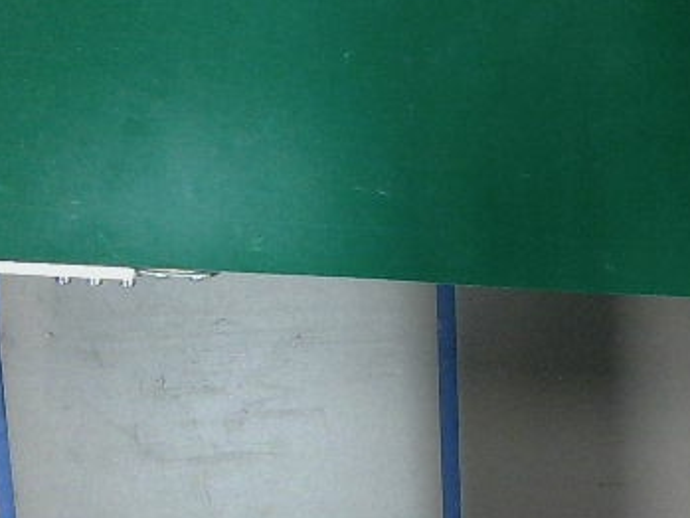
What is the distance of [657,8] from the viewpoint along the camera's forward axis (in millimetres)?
397

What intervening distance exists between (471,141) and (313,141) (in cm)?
7.0

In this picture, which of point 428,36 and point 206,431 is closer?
point 428,36

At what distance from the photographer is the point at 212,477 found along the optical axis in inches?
19.66

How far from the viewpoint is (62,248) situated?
16.55 inches

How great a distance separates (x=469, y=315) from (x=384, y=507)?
115mm

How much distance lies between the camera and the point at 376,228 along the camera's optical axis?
41.1 centimetres

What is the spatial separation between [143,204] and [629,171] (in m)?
0.218

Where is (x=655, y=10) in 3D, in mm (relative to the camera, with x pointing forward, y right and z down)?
(397, 137, -109)

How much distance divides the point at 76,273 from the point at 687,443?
1.073 feet

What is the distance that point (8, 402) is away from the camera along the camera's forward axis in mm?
501

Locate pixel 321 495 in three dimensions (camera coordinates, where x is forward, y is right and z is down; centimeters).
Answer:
(49.7, -1.3, 12.9)

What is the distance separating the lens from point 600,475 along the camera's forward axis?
48.8cm

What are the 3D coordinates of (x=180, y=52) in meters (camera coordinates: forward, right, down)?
(0.409, -0.071, -0.090)

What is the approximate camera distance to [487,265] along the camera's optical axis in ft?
1.344

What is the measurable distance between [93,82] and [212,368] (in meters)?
0.163

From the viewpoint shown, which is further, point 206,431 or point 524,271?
point 206,431

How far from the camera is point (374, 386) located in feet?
1.607

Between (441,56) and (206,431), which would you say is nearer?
(441,56)

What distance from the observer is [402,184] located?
0.409m

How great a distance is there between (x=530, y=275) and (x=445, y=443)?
0.127m
